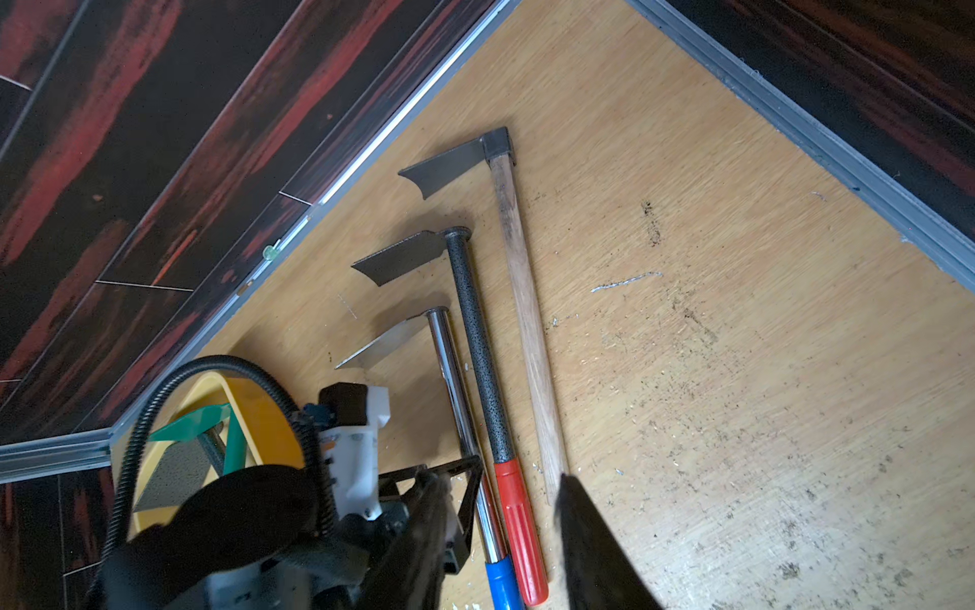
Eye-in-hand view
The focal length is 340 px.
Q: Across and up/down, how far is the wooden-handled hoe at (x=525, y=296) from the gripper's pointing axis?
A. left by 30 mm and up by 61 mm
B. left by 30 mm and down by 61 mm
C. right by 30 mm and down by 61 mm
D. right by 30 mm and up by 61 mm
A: C. right by 30 mm and down by 61 mm
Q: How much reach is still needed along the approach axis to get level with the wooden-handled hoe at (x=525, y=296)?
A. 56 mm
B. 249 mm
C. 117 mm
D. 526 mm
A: B. 249 mm
